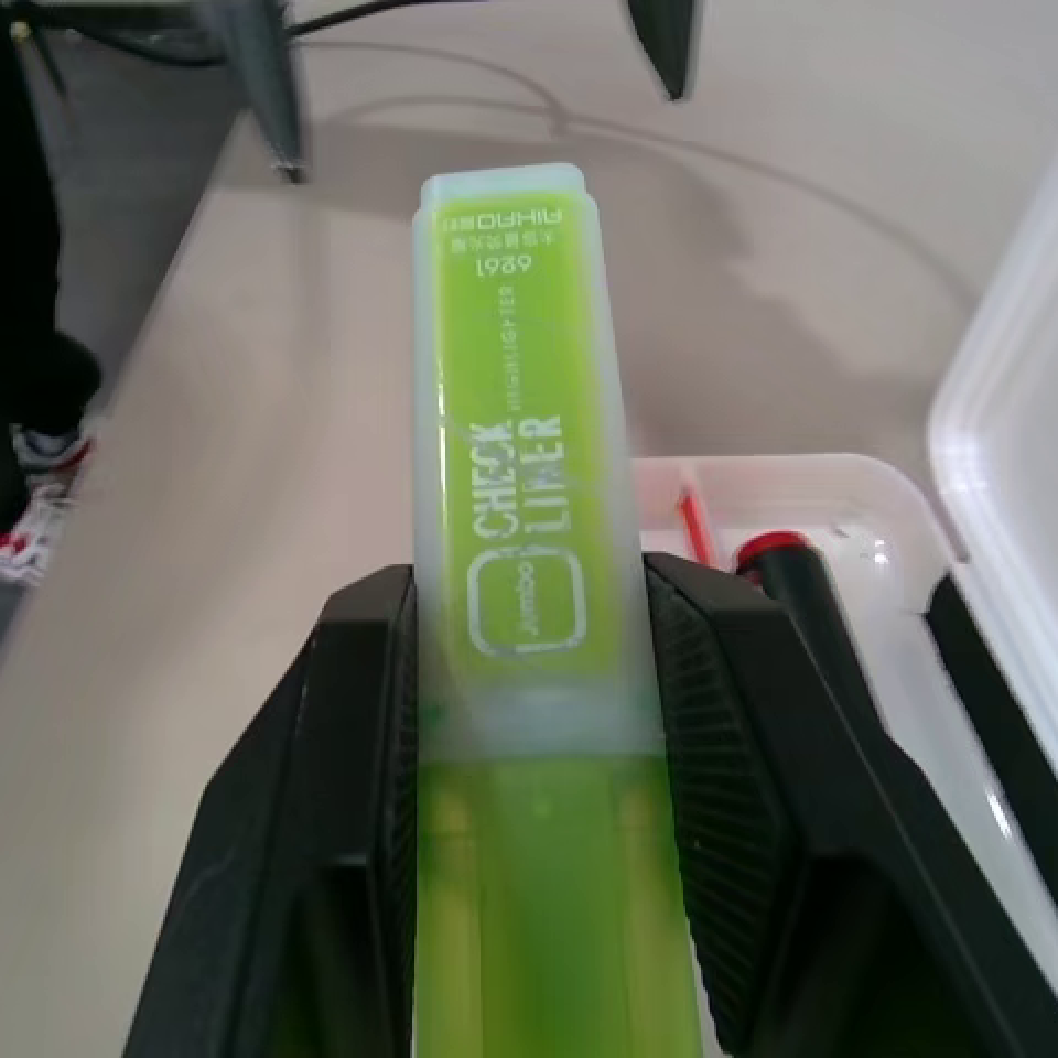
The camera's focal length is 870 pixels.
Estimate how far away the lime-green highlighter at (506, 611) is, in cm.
9.1
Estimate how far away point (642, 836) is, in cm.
8.0
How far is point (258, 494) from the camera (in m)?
0.213
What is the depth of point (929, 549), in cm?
19.1
